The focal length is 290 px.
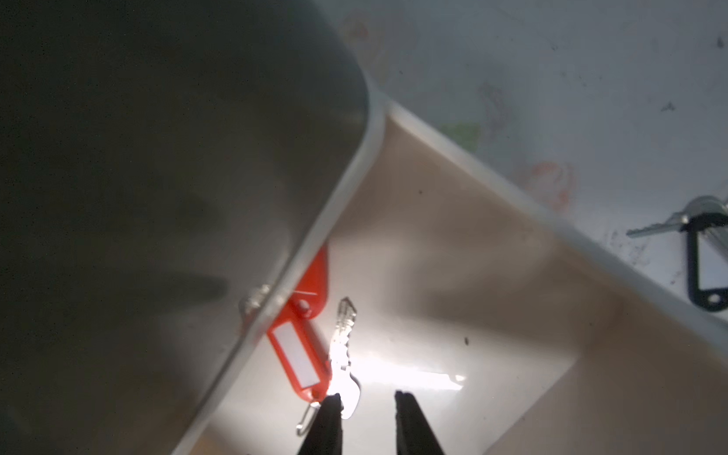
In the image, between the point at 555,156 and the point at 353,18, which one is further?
the point at 353,18

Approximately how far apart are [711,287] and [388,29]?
230 mm

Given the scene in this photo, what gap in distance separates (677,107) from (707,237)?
0.215 ft

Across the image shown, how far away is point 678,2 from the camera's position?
0.154m

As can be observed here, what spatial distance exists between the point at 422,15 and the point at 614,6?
0.101 meters

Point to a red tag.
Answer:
(298, 356)

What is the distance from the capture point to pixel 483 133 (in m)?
0.185

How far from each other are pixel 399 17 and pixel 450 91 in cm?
5.6

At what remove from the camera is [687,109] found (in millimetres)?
155

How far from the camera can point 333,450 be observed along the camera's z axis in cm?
7.4

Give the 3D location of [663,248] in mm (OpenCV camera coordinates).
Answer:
(164, 11, 162)

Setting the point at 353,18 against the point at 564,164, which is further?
the point at 353,18

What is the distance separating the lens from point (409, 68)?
0.195 metres

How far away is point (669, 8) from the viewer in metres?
0.155

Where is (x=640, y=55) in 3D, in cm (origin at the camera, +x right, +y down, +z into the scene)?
(14.6, -8.5, 16.0)

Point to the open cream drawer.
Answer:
(528, 220)

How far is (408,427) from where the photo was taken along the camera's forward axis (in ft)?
0.252

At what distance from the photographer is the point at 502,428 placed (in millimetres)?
180

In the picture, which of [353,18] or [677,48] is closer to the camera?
[677,48]
